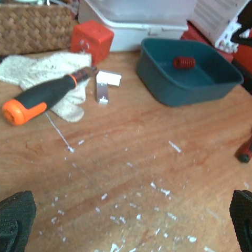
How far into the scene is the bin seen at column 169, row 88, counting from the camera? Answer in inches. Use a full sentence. In camera coordinates, the bin seen at column 169, row 88 has a depth of 14.9 inches.
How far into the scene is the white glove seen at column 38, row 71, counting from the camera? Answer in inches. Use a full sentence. In camera coordinates, the white glove seen at column 38, row 71 has a depth of 13.3 inches.
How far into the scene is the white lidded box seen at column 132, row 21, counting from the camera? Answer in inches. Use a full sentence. In camera coordinates, the white lidded box seen at column 132, row 21 has a depth of 17.0 inches.
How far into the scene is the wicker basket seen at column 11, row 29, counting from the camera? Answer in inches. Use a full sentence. In camera coordinates, the wicker basket seen at column 11, row 29 has a depth of 12.3 inches.
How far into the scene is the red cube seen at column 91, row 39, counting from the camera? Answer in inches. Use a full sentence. In camera coordinates, the red cube seen at column 91, row 39 has a depth of 14.9 inches.
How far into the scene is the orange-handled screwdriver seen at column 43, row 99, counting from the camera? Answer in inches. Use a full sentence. In camera coordinates, the orange-handled screwdriver seen at column 43, row 99 has a depth of 10.7 inches.
